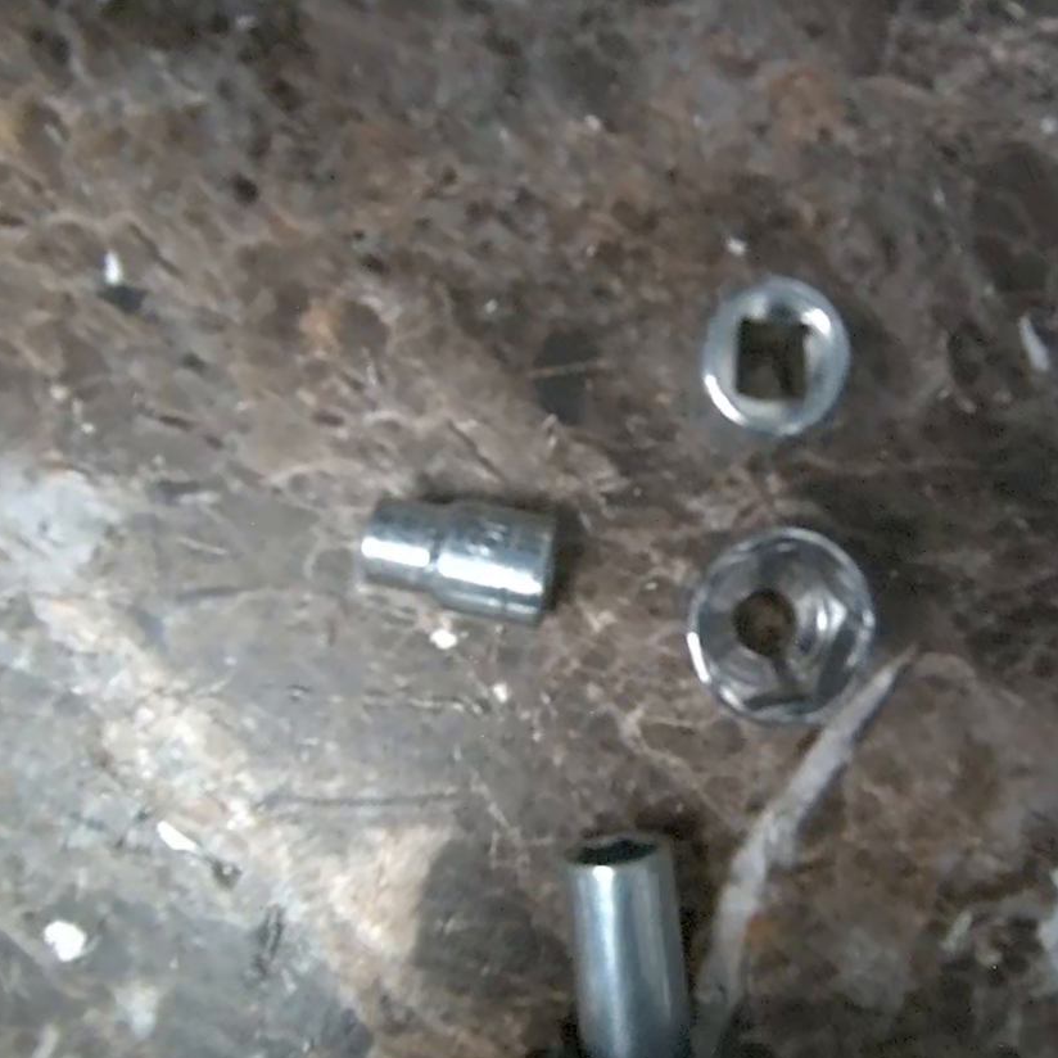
I'm curious how long the thin socket at (473, 554) is. -> ~2 cm
Estimate the camera's range to the thin socket at (473, 554). -> ~8 cm
